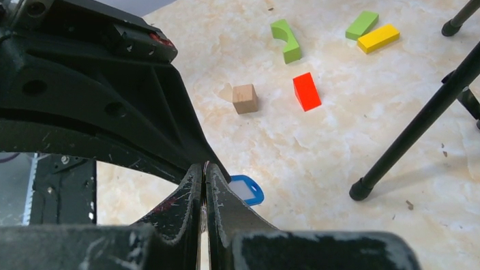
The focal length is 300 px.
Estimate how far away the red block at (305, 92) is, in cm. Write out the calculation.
True size ~ 4.8 cm
Opposite edges: (299, 75), (312, 108)
Size in the image = sqrt((312 - 299)**2 + (108 - 75)**2) = 35 px
Distance = focal length * true size / size in the image = 300 * 4.8 / 35 = 41.1 cm
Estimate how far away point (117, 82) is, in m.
0.144
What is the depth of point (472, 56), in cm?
19.7
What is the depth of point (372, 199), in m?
0.324
